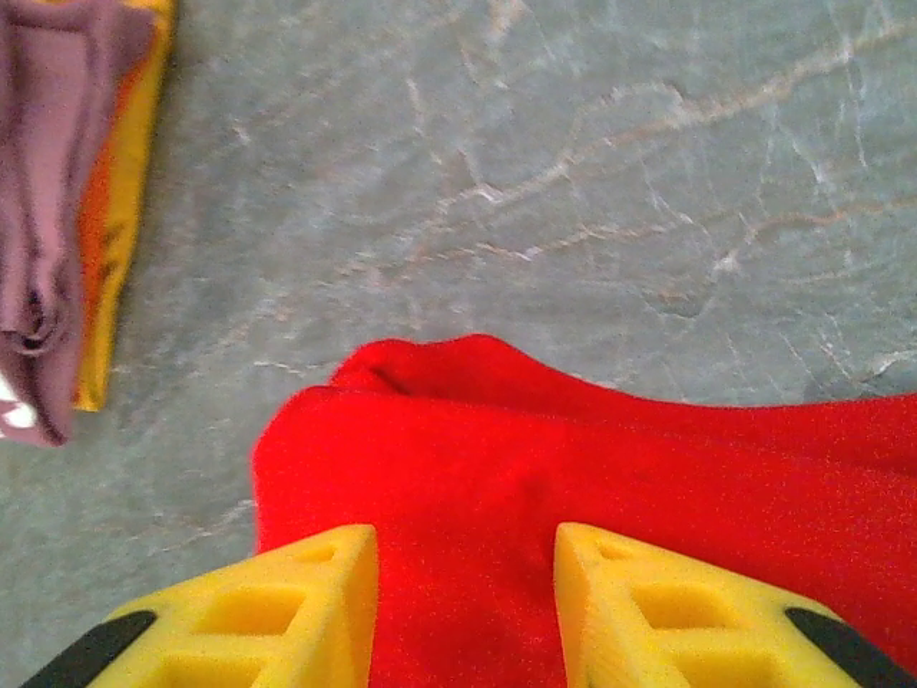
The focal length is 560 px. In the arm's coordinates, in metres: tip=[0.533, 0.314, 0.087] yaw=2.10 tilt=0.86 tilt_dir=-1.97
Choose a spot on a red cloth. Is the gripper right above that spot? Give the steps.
Red cloth: pixel (460, 445)
Spot straight below the gripper: (554, 529)
Offset right in the image ~ -0.024 m
Offset up in the image ~ 0.019 m
Image right, in the arm's axes = (cos(yaw), sin(yaw)) = (cos(2.10), sin(2.10)) = (-0.505, 0.863)
Image up, in the arm's axes = (-sin(yaw), cos(yaw)) = (-0.863, -0.505)
Move = offset right * image right + offset up * image up = -0.024 * (-0.505, 0.863) + 0.019 * (-0.863, -0.505) = (-0.004, -0.030) m
Target = tip + move = (0.533, 0.314) + (-0.004, -0.030) = (0.529, 0.284) m
Length of the move = sqrt((-0.004)**2 + (-0.030)**2) = 0.030 m
Lined up (within 0.02 m)? 0.030 >= 0.02, so no
